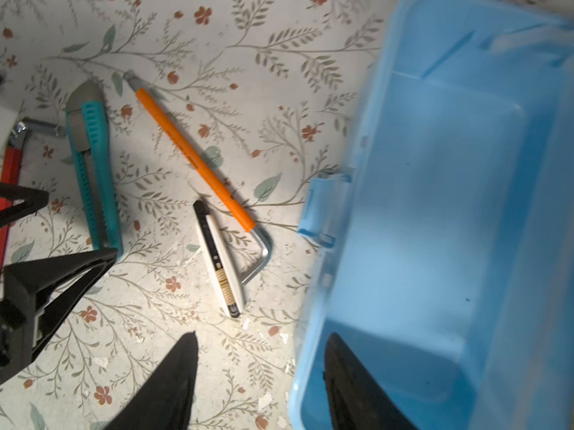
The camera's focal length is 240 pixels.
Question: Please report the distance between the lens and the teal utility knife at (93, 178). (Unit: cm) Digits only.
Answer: 20.9

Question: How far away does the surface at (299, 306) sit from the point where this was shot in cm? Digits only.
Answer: 22.3

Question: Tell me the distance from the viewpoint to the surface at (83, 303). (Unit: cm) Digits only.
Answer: 21.6

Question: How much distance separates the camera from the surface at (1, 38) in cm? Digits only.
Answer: 20.6

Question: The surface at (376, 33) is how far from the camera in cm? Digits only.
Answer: 22.0

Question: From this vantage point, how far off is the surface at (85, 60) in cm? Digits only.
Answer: 21.1

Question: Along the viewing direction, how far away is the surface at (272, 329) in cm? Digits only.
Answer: 22.3

